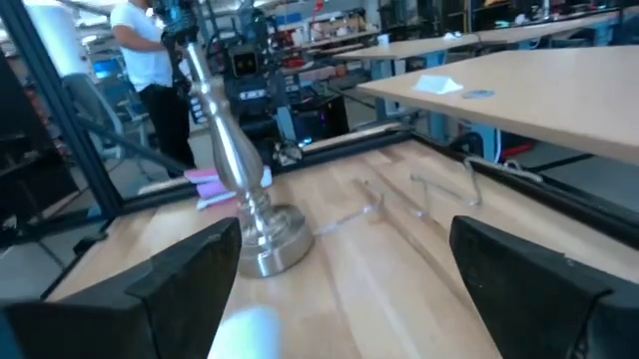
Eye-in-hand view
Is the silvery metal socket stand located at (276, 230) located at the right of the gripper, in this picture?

No

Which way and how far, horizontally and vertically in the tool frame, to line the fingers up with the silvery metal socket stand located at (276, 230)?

2.7 inches left and 6.4 inches down.

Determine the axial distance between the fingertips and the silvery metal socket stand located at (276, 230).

11.3 inches forward.

